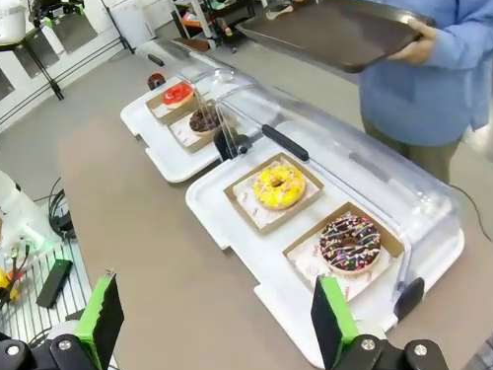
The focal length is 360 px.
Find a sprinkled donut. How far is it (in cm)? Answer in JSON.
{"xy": [351, 238], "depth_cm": 51.0}
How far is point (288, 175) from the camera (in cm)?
64.4
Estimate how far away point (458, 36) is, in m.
0.462
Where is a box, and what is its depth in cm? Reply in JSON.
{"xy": [265, 220], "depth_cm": 63.2}
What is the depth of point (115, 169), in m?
0.931
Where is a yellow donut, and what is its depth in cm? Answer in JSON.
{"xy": [279, 185], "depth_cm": 65.1}
